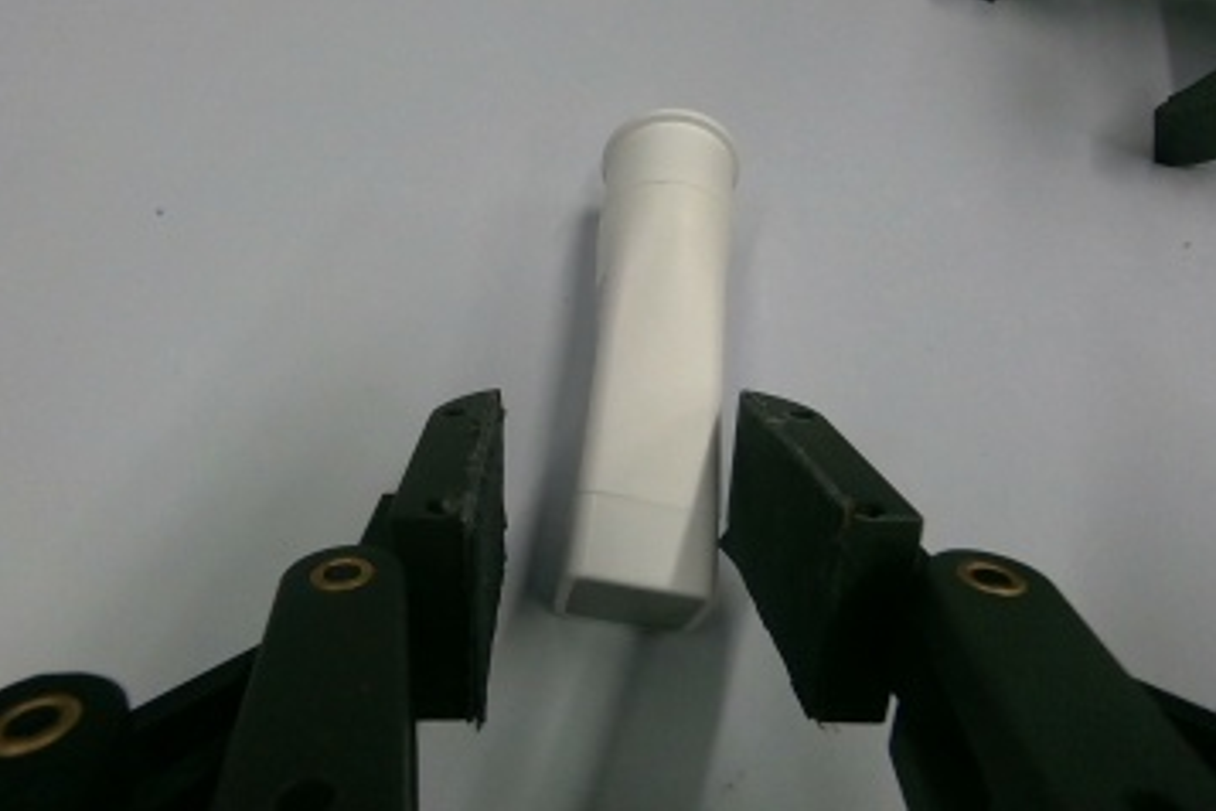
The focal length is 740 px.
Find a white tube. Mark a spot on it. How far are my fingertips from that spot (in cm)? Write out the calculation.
Where the fingertips would meet: pixel (618, 451), depth ≈ 11.4 cm
White tube: pixel (638, 580), depth ≈ 9.4 cm
Ahead = object depth − fingertip depth = 9.4 − 11.4 = -2.0 cm
Right of the fingertips ≈ 0.1 cm
Down from the fingertips ≈ 1.5 cm
Straight-line distance = √(ahead² + right² + down²) = √((-2.0)² + 0.1² + 1.5²) = 2.5 cm
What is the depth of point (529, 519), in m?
0.119
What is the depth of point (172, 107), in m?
0.167
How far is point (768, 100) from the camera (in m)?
0.185
